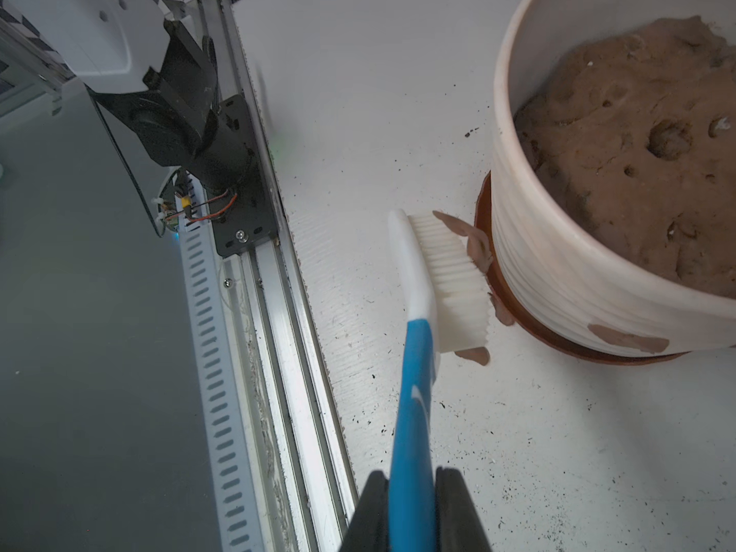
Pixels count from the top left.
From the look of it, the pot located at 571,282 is 15.4 cm from the camera.
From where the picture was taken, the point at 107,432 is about 35.9 cm away.
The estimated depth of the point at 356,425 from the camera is 30.1 cm.
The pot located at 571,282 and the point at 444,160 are 22.0 cm apart.
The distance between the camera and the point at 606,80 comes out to 19.4 cm.
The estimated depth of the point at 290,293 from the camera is 35.0 cm.
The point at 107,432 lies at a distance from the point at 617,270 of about 45.2 cm.
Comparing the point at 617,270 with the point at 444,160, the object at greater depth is the point at 444,160.
